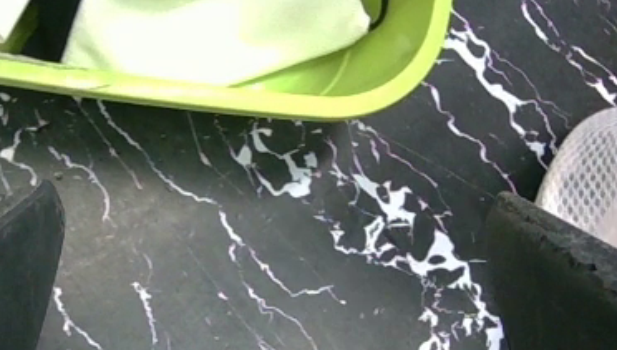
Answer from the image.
Estimate the distance between the camera and the surface at (438, 254).
37.1 cm
Give the depth of the surface at (251, 261) relative to the camera.
33.6 cm
Depth estimate for the surface at (529, 224), please.
12.5 cm
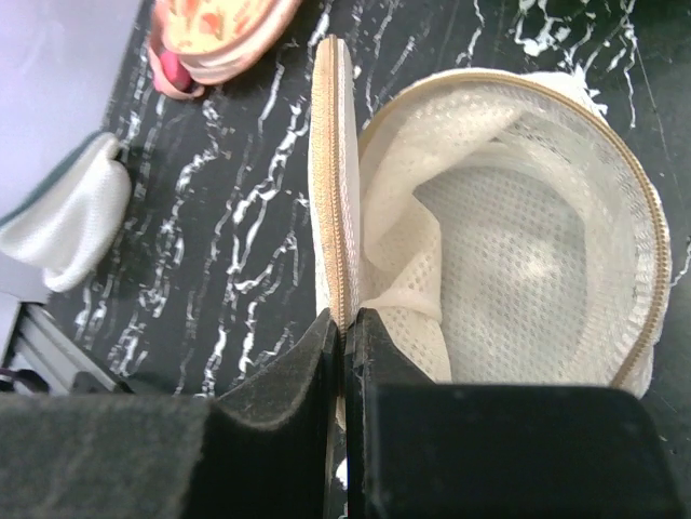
Estimate the distance between the camera and the surface at (251, 253).
37.7 cm
Give the depth of the surface at (200, 39) relative to the camera.
43.9 cm
Depth estimate for the surface at (154, 306), please.
45.2 cm
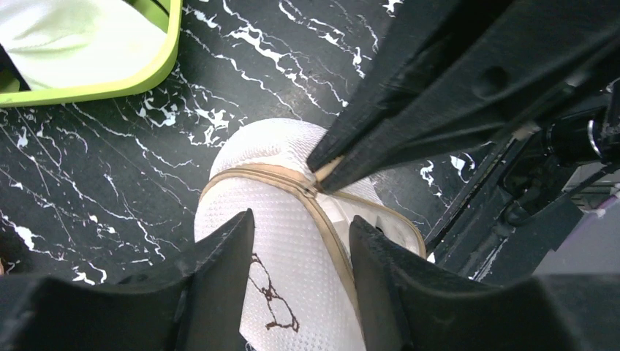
Estimate the distance between the camera and the surface at (498, 20).
8.5 cm
Give the depth of the surface at (215, 263) relative to the camera.
9.4 cm
Depth estimate for the surface at (201, 303), please.
8.4 cm
